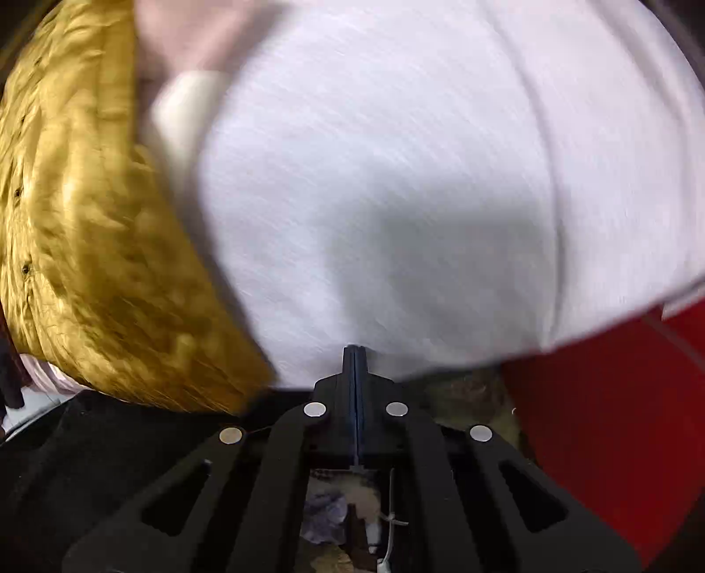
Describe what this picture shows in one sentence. A black gripper points toward a large piece of white fabric, with a shiny gold quilted garment on the left and something red on the right.
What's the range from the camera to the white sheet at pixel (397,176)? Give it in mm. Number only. 90
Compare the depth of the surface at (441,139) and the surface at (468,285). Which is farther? surface at (468,285)
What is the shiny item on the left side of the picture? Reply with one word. Jacket
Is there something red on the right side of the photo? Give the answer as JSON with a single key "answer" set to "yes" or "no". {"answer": "yes"}
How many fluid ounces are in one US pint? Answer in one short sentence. One US pint is 16 US fluid ounces.
